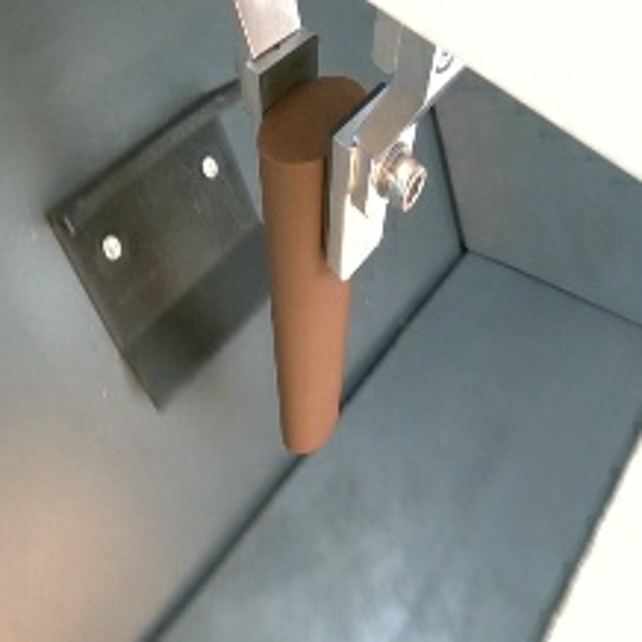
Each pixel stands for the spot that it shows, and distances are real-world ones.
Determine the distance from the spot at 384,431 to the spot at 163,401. 20.3 cm
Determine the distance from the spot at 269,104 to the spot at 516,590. 36.9 cm
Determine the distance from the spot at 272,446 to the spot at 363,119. 29.2 cm
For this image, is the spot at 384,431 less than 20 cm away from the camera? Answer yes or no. no
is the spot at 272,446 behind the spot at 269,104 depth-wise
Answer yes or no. yes
